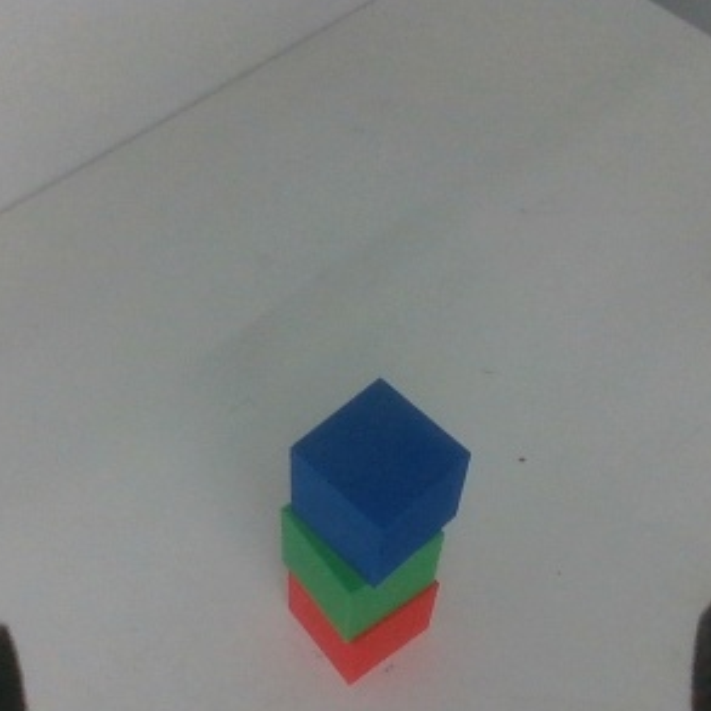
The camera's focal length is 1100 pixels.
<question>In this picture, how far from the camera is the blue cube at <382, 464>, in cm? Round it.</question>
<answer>About 42 cm from the camera.</answer>
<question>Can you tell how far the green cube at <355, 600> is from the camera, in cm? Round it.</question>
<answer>Estimated at 45 cm.</answer>
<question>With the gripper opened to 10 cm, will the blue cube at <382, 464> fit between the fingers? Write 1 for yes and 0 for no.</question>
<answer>1</answer>
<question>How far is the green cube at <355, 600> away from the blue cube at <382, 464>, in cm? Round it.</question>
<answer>About 7 cm, straight-line.</answer>
